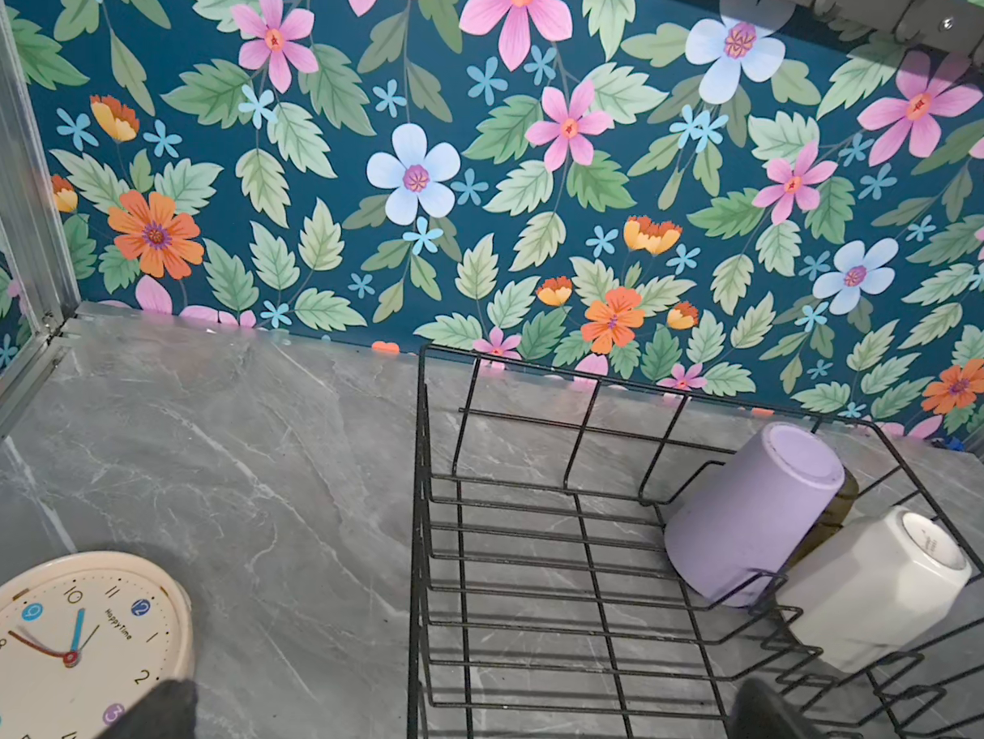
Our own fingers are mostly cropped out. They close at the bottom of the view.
- the cream-rimmed clock located at x=55, y=659 distance from fingertips: 0.330 m.
